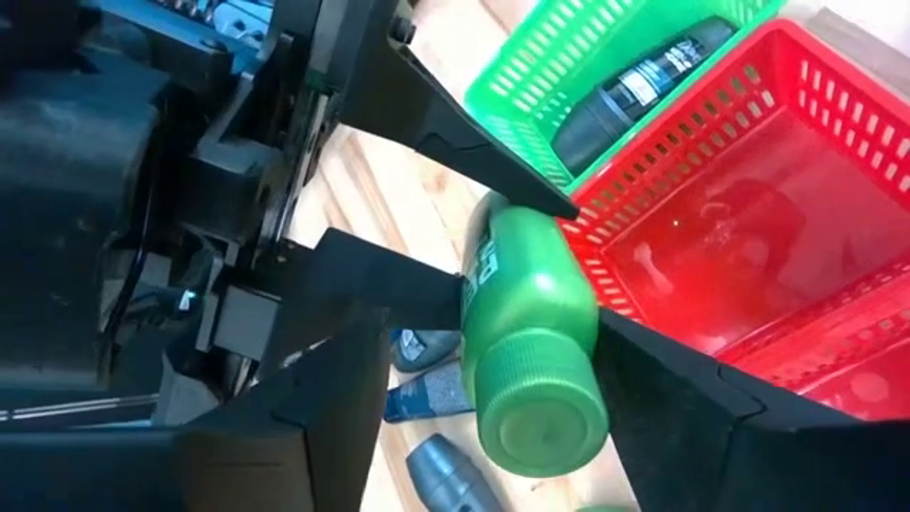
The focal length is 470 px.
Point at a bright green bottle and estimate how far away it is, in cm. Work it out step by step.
Pixel: (529, 300)
Opposite edges: (465, 340), (596, 328)
Apparent size = √((596 - 465)² + (340 - 328)²) = 132 px
Real size ≈ 2.6 cm
Distance = focal length · real size / apparent size = 470 · 2.6 / 132 = 9.3 cm
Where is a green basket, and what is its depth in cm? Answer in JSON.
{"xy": [579, 40], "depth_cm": 30.2}
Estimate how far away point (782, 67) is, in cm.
20.7
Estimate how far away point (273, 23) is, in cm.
11.3
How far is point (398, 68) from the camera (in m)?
0.107
